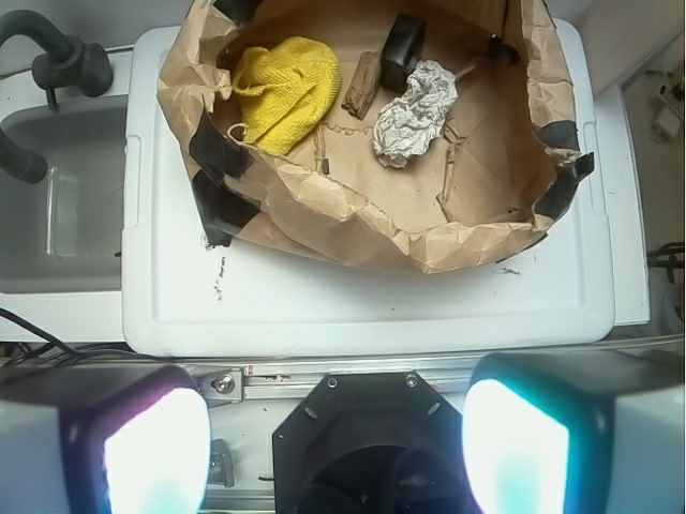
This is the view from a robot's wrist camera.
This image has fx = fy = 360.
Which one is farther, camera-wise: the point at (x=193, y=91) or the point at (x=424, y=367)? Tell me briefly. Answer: That would be the point at (x=424, y=367).
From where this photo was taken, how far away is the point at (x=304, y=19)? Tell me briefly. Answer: 276 mm or so.
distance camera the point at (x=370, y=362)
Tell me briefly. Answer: The depth is 276 mm.
